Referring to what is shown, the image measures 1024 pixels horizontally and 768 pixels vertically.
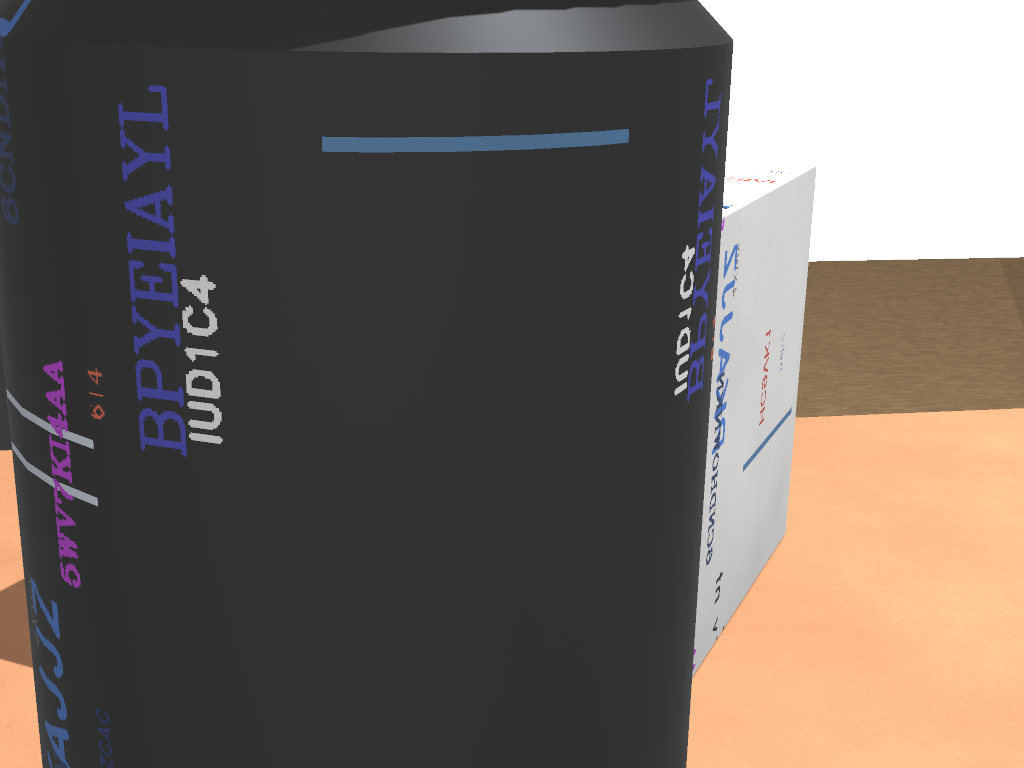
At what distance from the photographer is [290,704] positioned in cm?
13.6

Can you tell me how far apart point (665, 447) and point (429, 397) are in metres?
0.032

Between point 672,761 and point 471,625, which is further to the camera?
point 672,761

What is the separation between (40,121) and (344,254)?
0.110 ft

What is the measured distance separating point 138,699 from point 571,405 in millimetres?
56

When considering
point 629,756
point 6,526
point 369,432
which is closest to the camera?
point 369,432

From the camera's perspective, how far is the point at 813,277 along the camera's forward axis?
466.1 cm

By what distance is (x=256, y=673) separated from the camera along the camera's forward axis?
0.136 m

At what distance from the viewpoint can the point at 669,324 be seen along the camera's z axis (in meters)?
0.143

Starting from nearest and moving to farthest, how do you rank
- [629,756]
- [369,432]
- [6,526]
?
[369,432], [629,756], [6,526]

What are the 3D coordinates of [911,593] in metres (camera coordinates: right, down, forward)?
(0.089, 0.047, 0.299)

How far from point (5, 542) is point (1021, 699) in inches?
8.91

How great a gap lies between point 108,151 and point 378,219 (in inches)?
1.04

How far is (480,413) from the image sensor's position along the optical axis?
13.0 cm

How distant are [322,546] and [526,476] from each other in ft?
0.070

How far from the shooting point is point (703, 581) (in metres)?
0.258

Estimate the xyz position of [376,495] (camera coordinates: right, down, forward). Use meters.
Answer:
(-0.013, 0.011, 0.130)

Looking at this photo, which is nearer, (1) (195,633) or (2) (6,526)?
(1) (195,633)

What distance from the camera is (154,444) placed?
13.2cm

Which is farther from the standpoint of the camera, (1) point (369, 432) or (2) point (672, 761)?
(2) point (672, 761)

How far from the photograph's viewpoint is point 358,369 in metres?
0.126

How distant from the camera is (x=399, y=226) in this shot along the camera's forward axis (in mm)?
123

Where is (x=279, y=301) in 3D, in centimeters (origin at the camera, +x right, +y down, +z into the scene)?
(-2.2, -0.8, 12.4)
